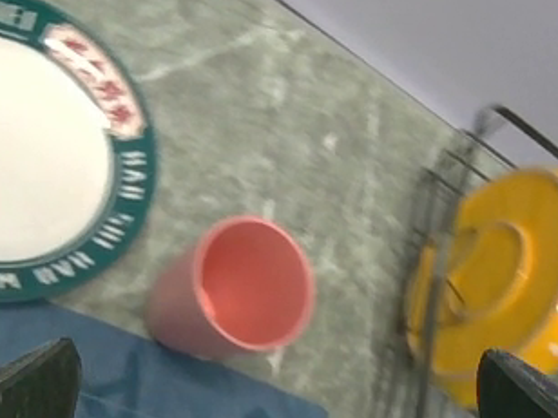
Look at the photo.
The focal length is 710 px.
How far does the camera sit from pixel x=80, y=143?
About 47.9 centimeters.
Tell me how far it is between pixel x=136, y=299 and pixel x=256, y=344.
About 10.2 centimeters.
At what distance from the camera does pixel x=256, y=344 appear?
About 41.9 centimeters.
how far is pixel x=421, y=281 from pixel x=375, y=207 in real life
About 8.6 centimeters.
Calculate the distance from pixel x=80, y=143 to pixel x=375, y=214.
About 26.1 centimeters.
Looking at this photo, is pixel x=154, y=290 or pixel x=375, y=207 farther from where the picture was taken?
Pixel x=375, y=207.
